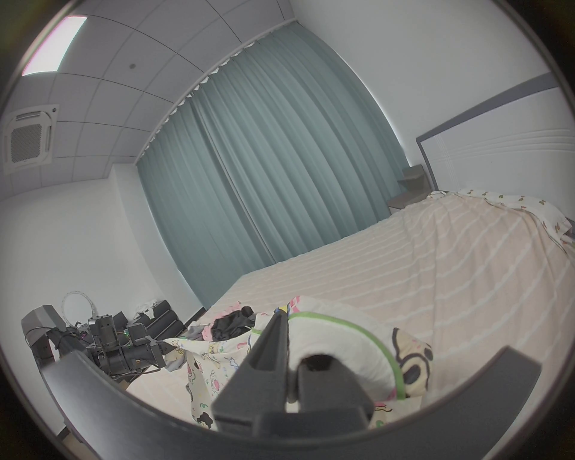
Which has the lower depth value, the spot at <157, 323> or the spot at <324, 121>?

The spot at <324, 121>.

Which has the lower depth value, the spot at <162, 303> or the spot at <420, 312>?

The spot at <420, 312>.

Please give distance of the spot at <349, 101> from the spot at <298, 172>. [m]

0.87 m.

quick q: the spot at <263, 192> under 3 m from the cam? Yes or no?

Yes.

